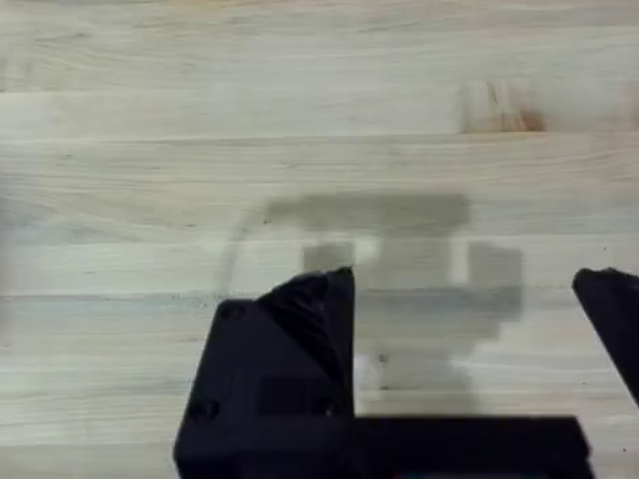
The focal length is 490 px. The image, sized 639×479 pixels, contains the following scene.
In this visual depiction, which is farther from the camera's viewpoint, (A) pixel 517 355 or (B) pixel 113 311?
(B) pixel 113 311

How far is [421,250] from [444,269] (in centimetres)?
2.7

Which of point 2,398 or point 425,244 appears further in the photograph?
point 2,398

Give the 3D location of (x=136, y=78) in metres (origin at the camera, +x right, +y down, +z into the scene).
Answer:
(-0.163, -0.144, 0.454)

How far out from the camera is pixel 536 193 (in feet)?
1.39

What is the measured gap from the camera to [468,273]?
430mm

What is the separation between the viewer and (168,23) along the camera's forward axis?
0.45 metres

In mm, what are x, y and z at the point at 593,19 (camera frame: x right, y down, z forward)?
(242, -194, 418)

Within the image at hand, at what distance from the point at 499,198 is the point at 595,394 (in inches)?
7.71

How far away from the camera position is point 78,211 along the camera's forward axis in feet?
1.51

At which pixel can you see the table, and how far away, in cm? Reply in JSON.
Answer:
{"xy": [371, 119], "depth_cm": 43.6}

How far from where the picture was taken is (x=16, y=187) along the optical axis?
465 millimetres

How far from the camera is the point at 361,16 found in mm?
435

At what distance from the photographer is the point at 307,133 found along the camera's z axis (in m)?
0.44

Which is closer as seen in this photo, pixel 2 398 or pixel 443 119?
pixel 443 119

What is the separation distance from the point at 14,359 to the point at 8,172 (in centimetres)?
17.1

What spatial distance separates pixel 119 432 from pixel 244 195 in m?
0.24

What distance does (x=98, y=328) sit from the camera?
1.511 ft
